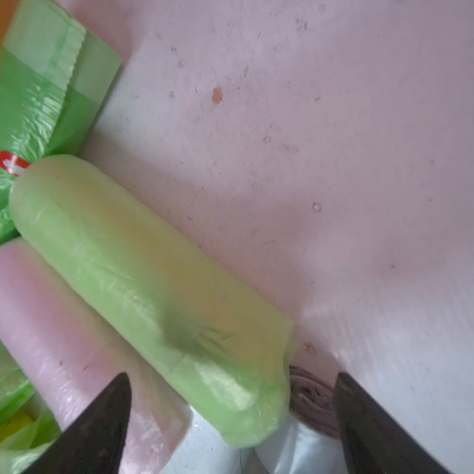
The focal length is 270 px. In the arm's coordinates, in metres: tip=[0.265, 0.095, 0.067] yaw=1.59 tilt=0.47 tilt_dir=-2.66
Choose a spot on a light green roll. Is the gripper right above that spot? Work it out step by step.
Light green roll: at (203, 328)
Spot straight below the gripper: (239, 370)
Gap right in the image ~ -0.016 m
Gap up in the image ~ 0.014 m
Image right, in the arm's axes = (cos(yaw), sin(yaw)) = (cos(1.59), sin(1.59)) = (-0.019, 1.000)
Image up, in the arm's axes = (-sin(yaw), cos(yaw)) = (-1.000, -0.019)
Move = gap right * image right + gap up * image up = -0.016 * (-0.019, 1.000) + 0.014 * (-1.000, -0.019) = (-0.014, -0.016) m
Goal = tip + move = (0.265, 0.095) + (-0.014, -0.016) = (0.251, 0.079) m
Length of the move = sqrt((-0.014)**2 + (-0.016)**2) = 0.021 m
Lined up (within 0.02 m)? 0.021 >= 0.02, so no
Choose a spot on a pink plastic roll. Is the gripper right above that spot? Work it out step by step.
Pink plastic roll: at (66, 348)
Spot straight below the gripper: (239, 370)
Gap right in the image ~ -0.086 m
Gap up in the image ~ -0.001 m
Image right, in the arm's axes = (cos(yaw), sin(yaw)) = (cos(1.59), sin(1.59)) = (-0.019, 1.000)
Image up, in the arm's axes = (-sin(yaw), cos(yaw)) = (-1.000, -0.019)
Move = gap right * image right + gap up * image up = -0.086 * (-0.019, 1.000) + (-0.001) * (-1.000, -0.019) = (0.003, -0.086) m
Goal = tip + move = (0.265, 0.095) + (0.003, -0.086) = (0.268, 0.009) m
Length of the move = sqrt(0.003**2 + (-0.086)**2) = 0.086 m
Lined up (within 0.02 m)? 0.086 >= 0.02, so no
